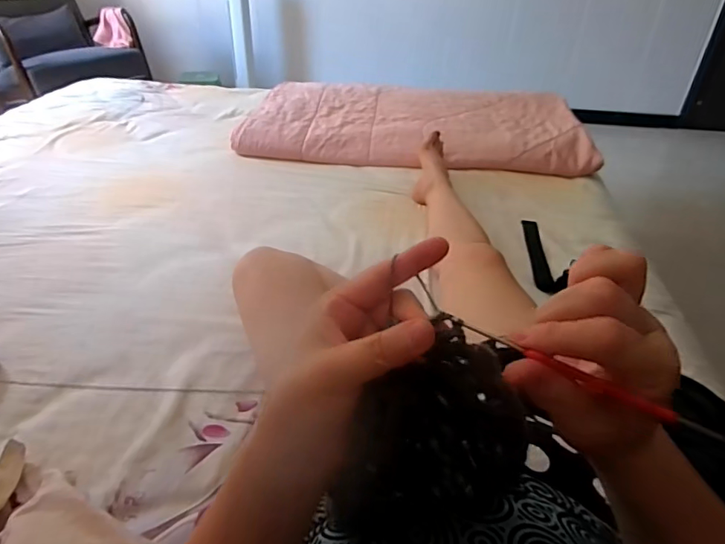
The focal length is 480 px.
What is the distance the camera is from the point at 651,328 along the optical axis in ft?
0.734

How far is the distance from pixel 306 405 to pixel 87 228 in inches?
35.58

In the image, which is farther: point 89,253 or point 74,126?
point 74,126

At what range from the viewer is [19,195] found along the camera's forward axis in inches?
40.58

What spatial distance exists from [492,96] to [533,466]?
133.4cm

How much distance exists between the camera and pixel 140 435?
0.605m

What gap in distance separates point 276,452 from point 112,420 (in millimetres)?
471

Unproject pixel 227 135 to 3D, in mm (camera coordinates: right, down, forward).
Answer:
(-382, -389, 1342)

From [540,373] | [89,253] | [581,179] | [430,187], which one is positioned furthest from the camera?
[581,179]

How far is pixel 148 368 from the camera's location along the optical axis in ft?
2.268

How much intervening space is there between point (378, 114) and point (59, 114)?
0.988m

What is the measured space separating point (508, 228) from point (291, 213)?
460 mm

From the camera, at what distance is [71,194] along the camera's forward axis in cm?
104.9

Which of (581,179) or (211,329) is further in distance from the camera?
(581,179)

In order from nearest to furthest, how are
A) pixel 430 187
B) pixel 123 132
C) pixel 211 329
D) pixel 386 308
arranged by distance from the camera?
pixel 386 308 → pixel 211 329 → pixel 430 187 → pixel 123 132

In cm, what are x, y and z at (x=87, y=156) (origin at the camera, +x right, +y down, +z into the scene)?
(-71.1, -30.2, 122.4)

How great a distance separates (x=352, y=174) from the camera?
1.192m

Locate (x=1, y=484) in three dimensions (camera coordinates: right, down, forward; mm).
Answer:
(-384, 223, 520)

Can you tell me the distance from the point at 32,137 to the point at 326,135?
2.717 ft

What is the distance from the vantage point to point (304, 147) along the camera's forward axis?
123.1 cm

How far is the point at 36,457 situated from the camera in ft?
1.890

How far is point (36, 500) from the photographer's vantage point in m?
0.475

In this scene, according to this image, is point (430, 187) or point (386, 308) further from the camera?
point (430, 187)
